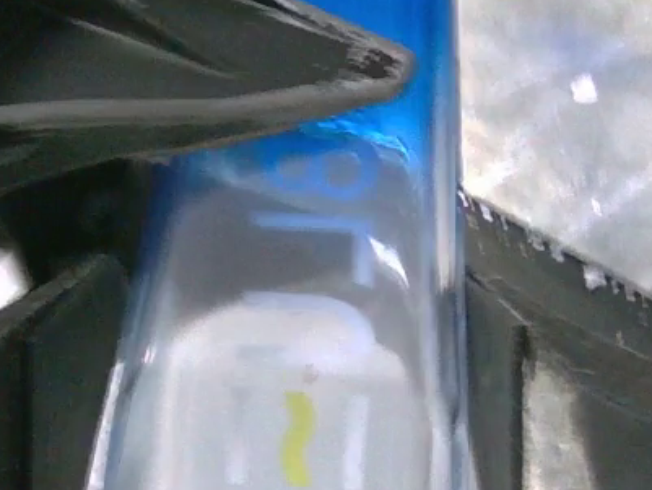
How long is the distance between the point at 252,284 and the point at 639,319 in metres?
0.252

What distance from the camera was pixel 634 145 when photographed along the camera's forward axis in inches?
12.43

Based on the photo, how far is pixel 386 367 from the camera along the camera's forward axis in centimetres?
13.6

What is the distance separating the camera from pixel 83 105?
0.120m

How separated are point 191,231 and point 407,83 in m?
0.054

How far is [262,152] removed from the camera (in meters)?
0.145

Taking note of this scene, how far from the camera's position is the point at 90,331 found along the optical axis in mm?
128

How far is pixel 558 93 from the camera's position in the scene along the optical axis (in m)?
0.328

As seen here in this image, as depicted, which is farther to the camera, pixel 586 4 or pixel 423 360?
pixel 586 4

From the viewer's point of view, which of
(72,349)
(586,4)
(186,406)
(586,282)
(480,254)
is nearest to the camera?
(72,349)

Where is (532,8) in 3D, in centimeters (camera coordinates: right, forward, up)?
(9.7, 32.4, 11.1)

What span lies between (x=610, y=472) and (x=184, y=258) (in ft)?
0.312

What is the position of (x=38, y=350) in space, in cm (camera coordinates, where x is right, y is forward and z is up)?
(-4.2, 10.4, -1.5)

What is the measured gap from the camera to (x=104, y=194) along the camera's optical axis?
0.639ft

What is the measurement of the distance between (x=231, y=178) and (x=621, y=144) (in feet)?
0.769

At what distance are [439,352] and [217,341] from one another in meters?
0.043

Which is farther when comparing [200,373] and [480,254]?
[480,254]

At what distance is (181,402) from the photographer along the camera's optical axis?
13.9 centimetres

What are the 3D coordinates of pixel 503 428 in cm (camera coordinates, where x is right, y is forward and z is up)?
(2.7, 11.1, -2.8)

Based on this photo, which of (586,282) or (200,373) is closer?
(200,373)

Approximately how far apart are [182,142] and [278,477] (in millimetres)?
65

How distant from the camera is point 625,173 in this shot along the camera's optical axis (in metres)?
0.321

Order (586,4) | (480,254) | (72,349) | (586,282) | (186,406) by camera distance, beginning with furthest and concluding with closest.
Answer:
(480,254), (586,282), (586,4), (186,406), (72,349)
